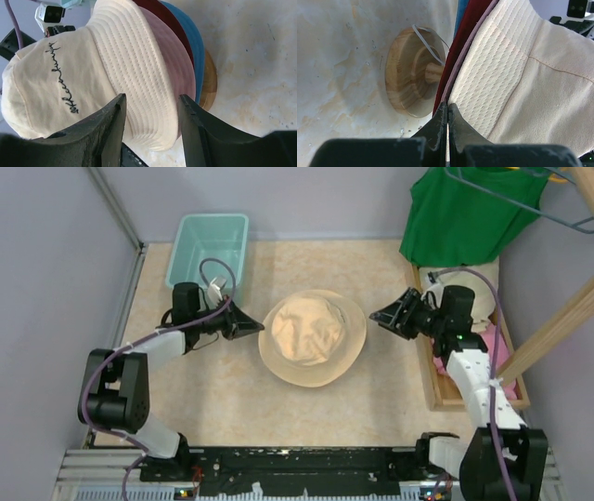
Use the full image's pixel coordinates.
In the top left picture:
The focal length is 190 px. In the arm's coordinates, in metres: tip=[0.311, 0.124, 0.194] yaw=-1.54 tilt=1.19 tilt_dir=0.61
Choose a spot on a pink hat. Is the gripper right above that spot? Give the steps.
Pink hat: pixel (180, 65)
Where the gripper would land: (260, 86)
Error right in the image ≈ -0.041 m
Error up in the image ≈ 0.026 m
Image right, in the arm's axes = (cos(yaw), sin(yaw)) = (cos(-1.54), sin(-1.54)) = (0.031, -1.000)
Image up, in the arm's axes = (-sin(yaw), cos(yaw)) = (1.000, 0.031)
Move = error right × image right + error up × image up = -0.041 × (0.031, -1.000) + 0.026 × (1.000, 0.031) = (0.025, 0.042) m
New position = tip + move = (0.311, 0.124) + (0.025, 0.042) = (0.336, 0.166) m
Distance to move = √(0.025² + 0.042²) = 0.049 m
Lined up (within 0.02 m)? 0.049 ≥ 0.02, so no
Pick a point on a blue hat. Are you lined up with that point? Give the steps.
Blue hat: pixel (196, 43)
Where the gripper would land: (260, 86)
Error right in the image ≈ -0.049 m
Error up in the image ≈ 0.057 m
Image right, in the arm's axes = (cos(yaw), sin(yaw)) = (cos(-1.54), sin(-1.54)) = (0.031, -1.000)
Image up, in the arm's axes = (-sin(yaw), cos(yaw)) = (1.000, 0.031)
Move = error right × image right + error up × image up = -0.049 × (0.031, -1.000) + 0.057 × (1.000, 0.031) = (0.055, 0.051) m
New position = tip + move = (0.311, 0.124) + (0.055, 0.051) = (0.366, 0.175) m
Distance to move = √(0.055² + 0.051²) = 0.075 m
Lined up (within 0.02 m)? 0.075 ≥ 0.02, so no
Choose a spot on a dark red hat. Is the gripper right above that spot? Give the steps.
Dark red hat: pixel (148, 1)
Where the gripper would land: (260, 86)
Error right in the image ≈ -0.086 m
Error up in the image ≈ 0.110 m
Image right, in the arm's axes = (cos(yaw), sin(yaw)) = (cos(-1.54), sin(-1.54)) = (0.031, -1.000)
Image up, in the arm's axes = (-sin(yaw), cos(yaw)) = (1.000, 0.031)
Move = error right × image right + error up × image up = -0.086 × (0.031, -1.000) + 0.110 × (1.000, 0.031) = (0.107, 0.089) m
New position = tip + move = (0.311, 0.124) + (0.107, 0.089) = (0.418, 0.213) m
Distance to move = √(0.107² + 0.089²) = 0.139 m
Lined up (within 0.02 m)? 0.139 ≥ 0.02, so no
